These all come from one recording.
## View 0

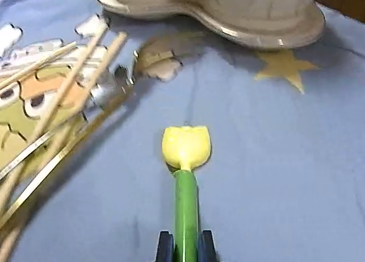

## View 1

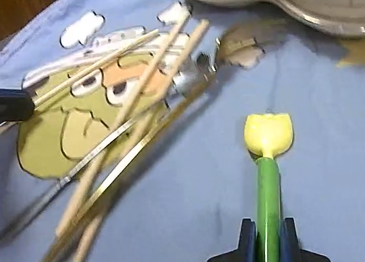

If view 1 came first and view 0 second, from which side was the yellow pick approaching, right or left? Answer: Right
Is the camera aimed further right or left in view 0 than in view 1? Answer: Right
